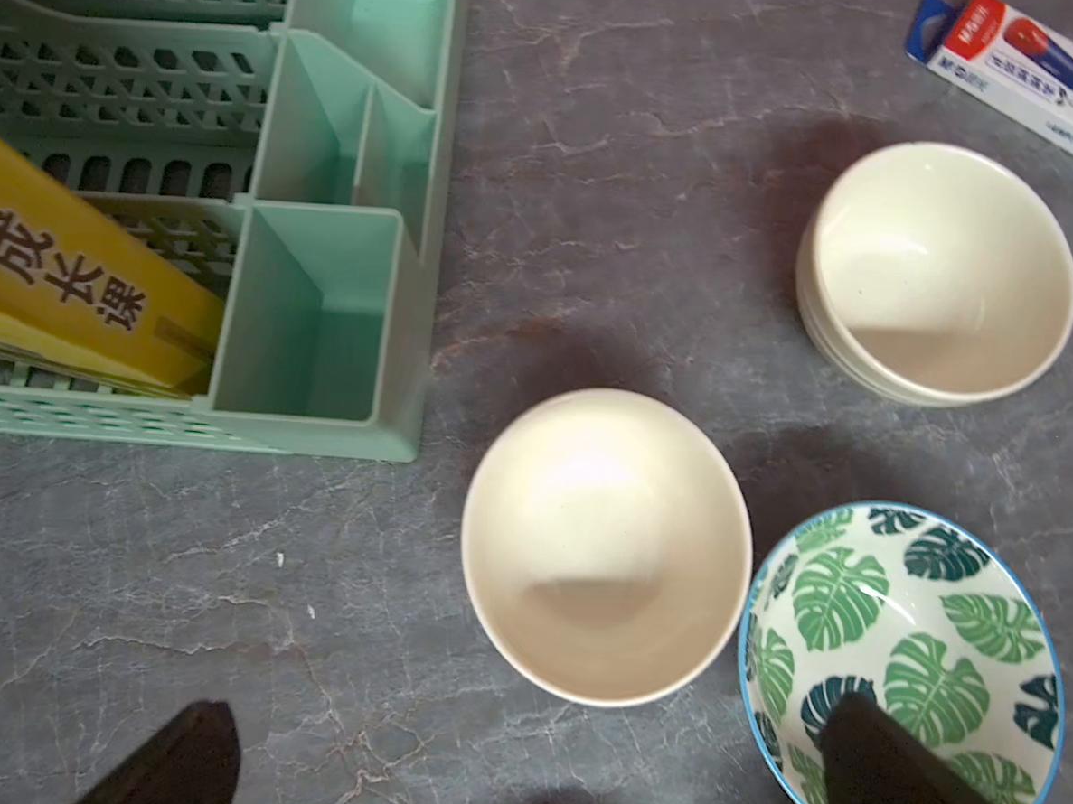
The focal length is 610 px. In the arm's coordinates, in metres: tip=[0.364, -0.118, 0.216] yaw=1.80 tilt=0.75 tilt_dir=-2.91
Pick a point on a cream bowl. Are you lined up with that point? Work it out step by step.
Cream bowl: pixel (607, 518)
Going straight down, the gripper lands at: (526, 630)
Offset right in the image ≈ 0.040 m
Offset up in the image ≈ 0.045 m
Image right, in the arm's axes = (cos(yaw), sin(yaw)) = (cos(1.80), sin(1.80)) = (-0.227, 0.974)
Image up, in the arm's axes = (-sin(yaw), cos(yaw)) = (-0.974, -0.227)
Move = offset right × image right + offset up × image up = 0.040 × (-0.227, 0.974) + 0.045 × (-0.974, -0.227) = (-0.053, 0.029) m
Goal = tip + move = (0.364, -0.118) + (-0.053, 0.029) = (0.311, -0.089) m
Length of the move = √((-0.053)² + 0.029²) = 0.060 m
Lined up (within 0.02 m)? 0.060 ≥ 0.02, so no
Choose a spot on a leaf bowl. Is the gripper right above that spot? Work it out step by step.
Leaf bowl: pixel (885, 609)
Going straight down, the gripper lands at: (526, 630)
Offset right in the image ≈ 0.168 m
Offset up in the image ≈ 0.005 m
Image right, in the arm's axes = (cos(yaw), sin(yaw)) = (cos(1.80), sin(1.80)) = (-0.227, 0.974)
Image up, in the arm's axes = (-sin(yaw), cos(yaw)) = (-0.974, -0.227)
Move = offset right × image right + offset up × image up = 0.168 × (-0.227, 0.974) + 0.005 × (-0.974, -0.227) = (-0.043, 0.162) m
Goal = tip + move = (0.364, -0.118) + (-0.043, 0.162) = (0.321, 0.044) m
Length of the move = √((-0.043)² + 0.162²) = 0.168 m
Lined up (within 0.02 m)? 0.168 ≥ 0.02, so no
